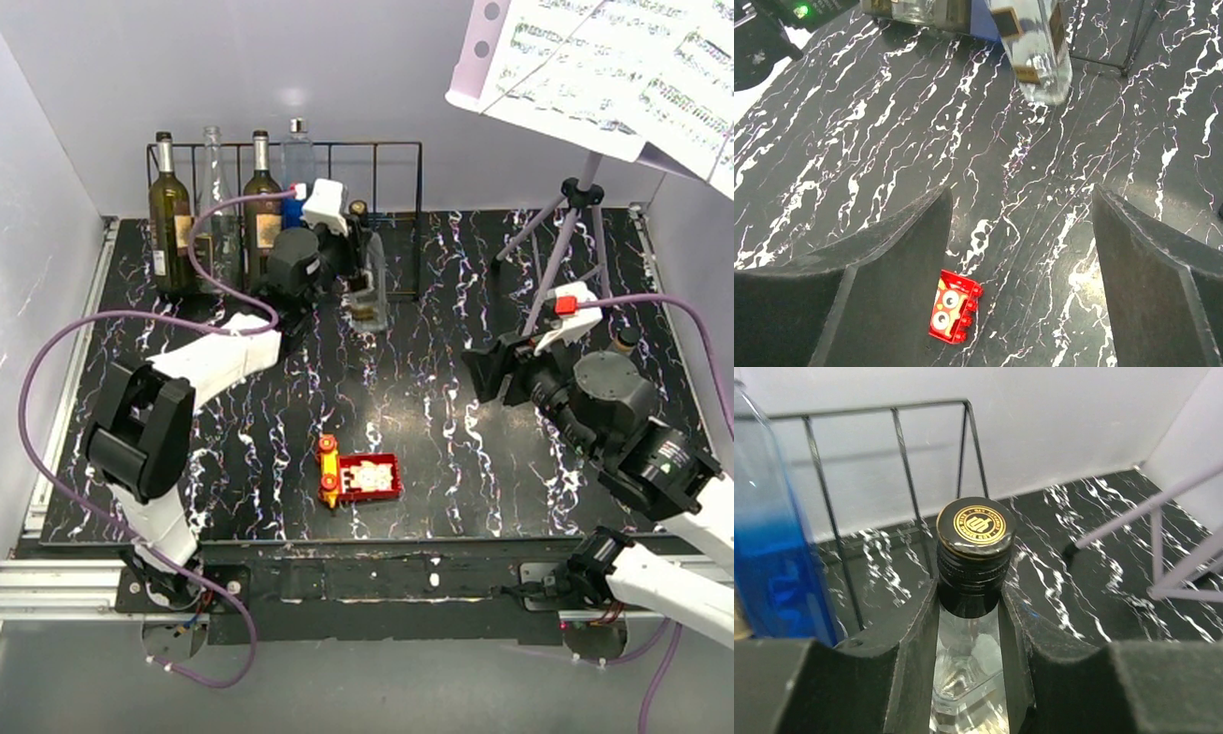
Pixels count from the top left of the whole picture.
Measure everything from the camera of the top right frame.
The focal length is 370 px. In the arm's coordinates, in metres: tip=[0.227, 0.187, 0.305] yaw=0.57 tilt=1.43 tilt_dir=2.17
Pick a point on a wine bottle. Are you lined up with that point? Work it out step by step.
Wine bottle: at (1033, 25)
Spot straight below the gripper: (1085, 306)
Error right in the picture: about -0.019 m
Error up in the picture: about 0.260 m
Picture right, in the arm's axes = (cos(yaw), sin(yaw)) = (cos(0.57), sin(0.57)) = (0.842, 0.540)
Picture up, in the arm's axes = (-sin(yaw), cos(yaw)) = (-0.540, 0.842)
Move = error right * picture right + error up * picture up = -0.019 * (0.842, 0.540) + 0.260 * (-0.540, 0.842) = (-0.156, 0.209) m
Goal = tip + move = (0.227, 0.187) + (-0.156, 0.209) = (0.071, 0.396) m
Length of the move = sqrt((-0.156)^2 + 0.209^2) = 0.261 m
Lined up (within 0.02 m)? 0.261 >= 0.02, so no
